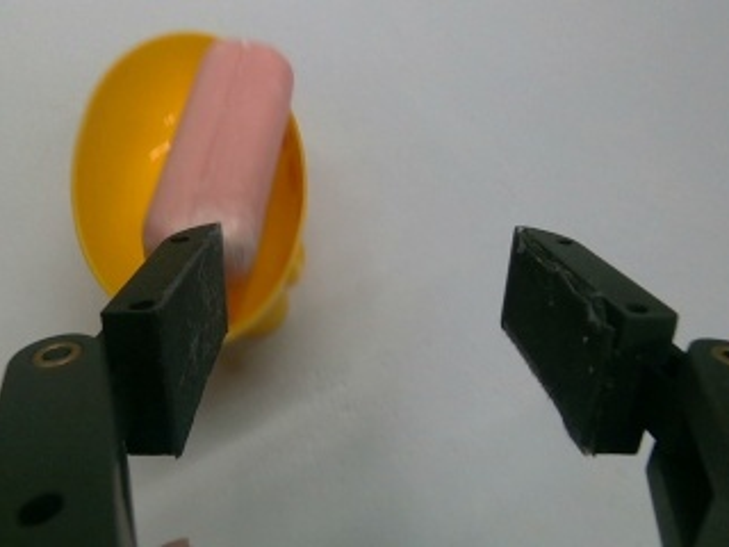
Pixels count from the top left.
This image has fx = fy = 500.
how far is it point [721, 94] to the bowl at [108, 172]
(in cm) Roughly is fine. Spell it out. Thirty-four centimetres
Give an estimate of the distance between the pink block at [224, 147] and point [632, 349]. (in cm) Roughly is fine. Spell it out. Eleven centimetres
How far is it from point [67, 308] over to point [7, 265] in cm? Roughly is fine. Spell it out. Three centimetres
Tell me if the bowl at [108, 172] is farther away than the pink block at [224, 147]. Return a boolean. True
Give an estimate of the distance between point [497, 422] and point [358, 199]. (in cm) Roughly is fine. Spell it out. Eleven centimetres
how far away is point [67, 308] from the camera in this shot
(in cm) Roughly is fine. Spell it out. Eighteen centimetres
